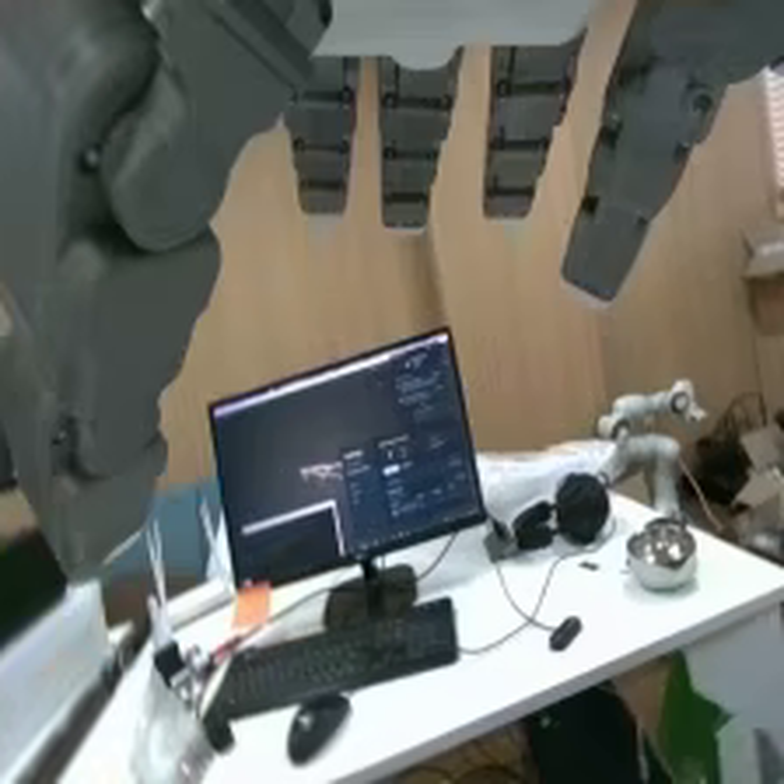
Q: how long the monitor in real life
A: 542 millimeters
